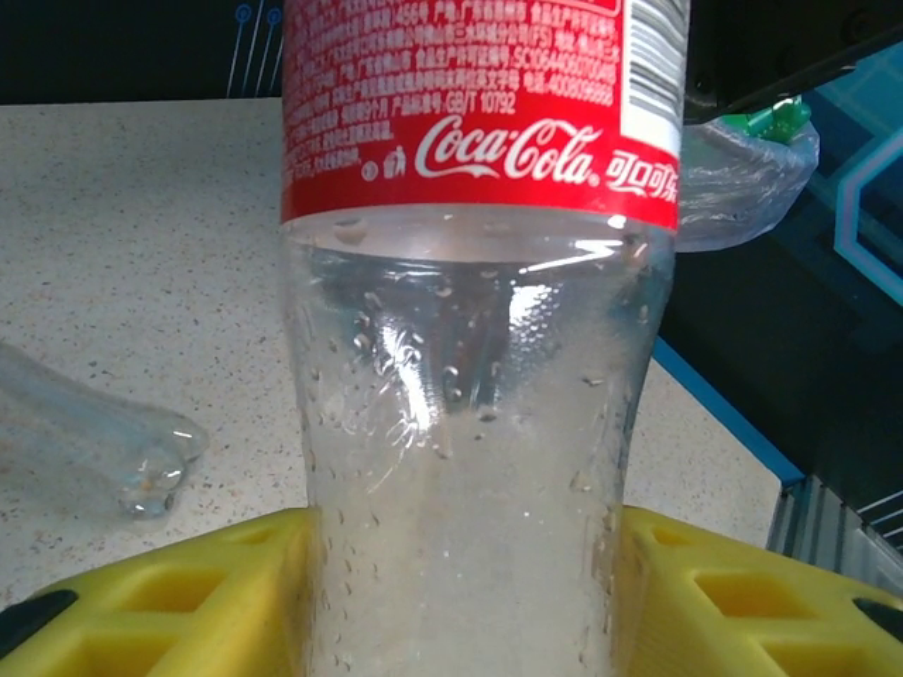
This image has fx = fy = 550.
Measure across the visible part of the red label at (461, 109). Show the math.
Real span ≈ 5.6 cm
Opposite edges: (284, 106), (679, 114)
Span in the image = √((679 - 284)² + (114 - 106)²) = 395 px
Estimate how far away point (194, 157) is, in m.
0.498
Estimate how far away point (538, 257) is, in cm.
6.8
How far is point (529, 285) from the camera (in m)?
0.068
